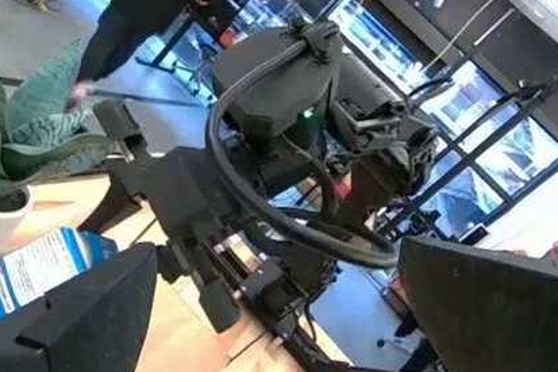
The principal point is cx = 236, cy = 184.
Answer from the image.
Express the potted plant's location in a fingertip-centered frame whose axes match the camera (x forward, y left, z up). Units: cm. (30.9, 20.0, 6.9)
